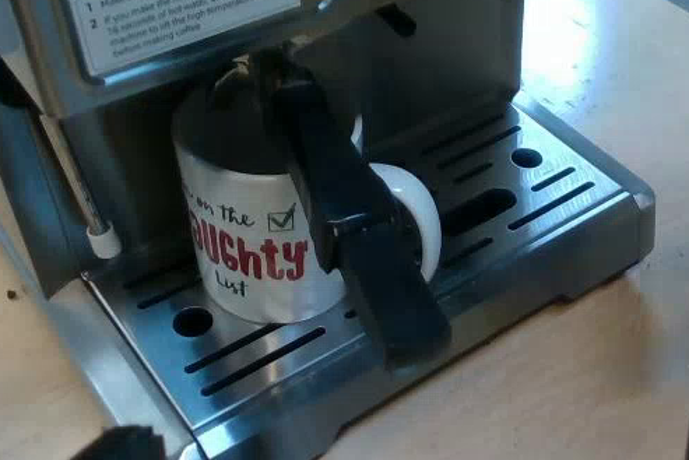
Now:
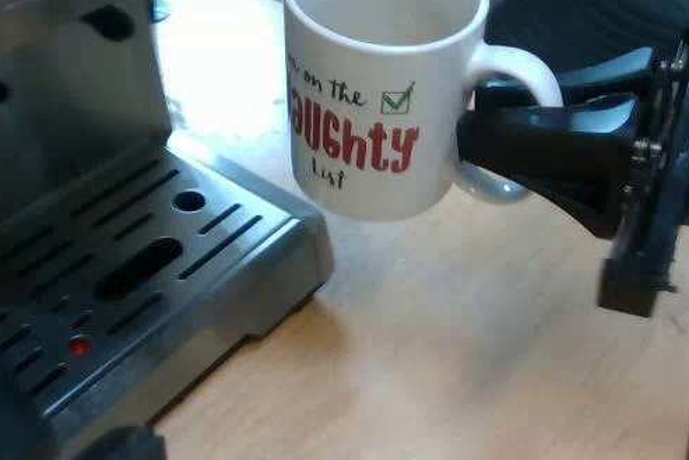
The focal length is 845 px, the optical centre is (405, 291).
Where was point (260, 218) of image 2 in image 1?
[592, 185]
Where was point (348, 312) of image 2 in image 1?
[658, 295]
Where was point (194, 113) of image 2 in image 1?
[532, 78]
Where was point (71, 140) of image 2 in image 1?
[435, 85]
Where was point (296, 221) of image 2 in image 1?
[627, 194]
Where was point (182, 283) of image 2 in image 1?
[511, 233]
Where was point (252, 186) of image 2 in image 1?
[585, 152]
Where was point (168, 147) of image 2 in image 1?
[513, 104]
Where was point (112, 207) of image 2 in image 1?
[457, 153]
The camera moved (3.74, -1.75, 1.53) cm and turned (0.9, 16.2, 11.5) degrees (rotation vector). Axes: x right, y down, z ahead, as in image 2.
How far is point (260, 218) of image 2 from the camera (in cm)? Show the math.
Same point in image 1: (592, 185)
Lens distortion: small
Corrected for the turn = (592, 185) rotated by (-0.9, -16.2, -11.5) degrees = (329, 190)
Parallax in x = 329 - 260 = 69 px
Pixels from centre = 329 - 405 = -76 px
Depth = (focal length * move right - pixels from centre * move ahead) / parallax = (845 * 3.74 - (-76) * 1.53) / 69 = (3160.3 - (-116.28)) / 69 = 3276.58 / 69 = 47.5 cm
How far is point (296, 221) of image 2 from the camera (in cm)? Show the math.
Same point in image 1: (627, 194)
Lens distortion: small
Corrected for the turn = (627, 194) rotated by (-0.9, -16.2, -11.5) degrees = (363, 193)
Parallax in x = 363 - 296 = 67 px
Pixels from centre = 363 - 405 = -42 px
Depth = (focal length * move right - pixels from centre * move ahead) / parallax = (845 * 3.74 - (-42) * 1.53) / 67 = (3160.3 - (-64.26)) / 67 = 3224.56 / 67 = 48.1 cm
